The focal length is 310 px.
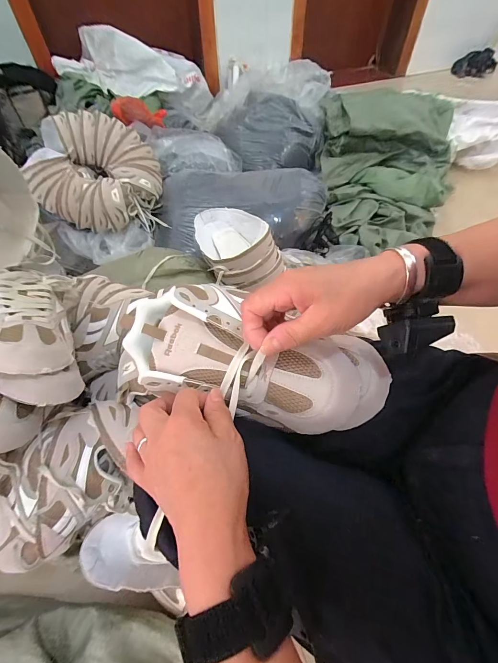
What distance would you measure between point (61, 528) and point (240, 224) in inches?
26.43

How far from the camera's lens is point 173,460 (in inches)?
8.66

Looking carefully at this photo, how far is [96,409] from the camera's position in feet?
1.479

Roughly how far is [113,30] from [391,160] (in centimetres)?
130.5

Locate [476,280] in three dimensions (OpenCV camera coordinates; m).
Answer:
(0.192, -0.043, 0.261)

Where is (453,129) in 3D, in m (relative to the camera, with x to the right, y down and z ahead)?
(0.897, -0.886, 1.351)

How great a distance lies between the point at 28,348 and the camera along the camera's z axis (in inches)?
14.60

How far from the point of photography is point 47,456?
0.417 meters

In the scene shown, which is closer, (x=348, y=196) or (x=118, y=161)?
(x=118, y=161)

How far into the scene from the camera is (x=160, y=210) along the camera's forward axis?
0.990 m

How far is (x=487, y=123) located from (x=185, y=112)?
1.394 m

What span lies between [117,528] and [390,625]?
0.481 metres

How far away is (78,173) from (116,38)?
0.911 m

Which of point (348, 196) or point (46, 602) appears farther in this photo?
point (348, 196)

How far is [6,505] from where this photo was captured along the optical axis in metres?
0.429

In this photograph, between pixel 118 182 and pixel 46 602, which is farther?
pixel 118 182

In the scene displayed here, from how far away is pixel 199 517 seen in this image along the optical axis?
0.191 m

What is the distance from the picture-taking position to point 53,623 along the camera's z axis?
1.608 feet

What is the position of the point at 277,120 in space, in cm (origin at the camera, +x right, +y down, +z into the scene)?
(11.2, -83.2, 121.4)

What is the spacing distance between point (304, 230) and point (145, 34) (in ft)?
5.455

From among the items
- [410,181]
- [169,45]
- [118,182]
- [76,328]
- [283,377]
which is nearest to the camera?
[283,377]

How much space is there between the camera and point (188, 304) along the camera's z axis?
305 mm

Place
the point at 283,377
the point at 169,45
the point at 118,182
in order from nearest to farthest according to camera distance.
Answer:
the point at 283,377
the point at 118,182
the point at 169,45
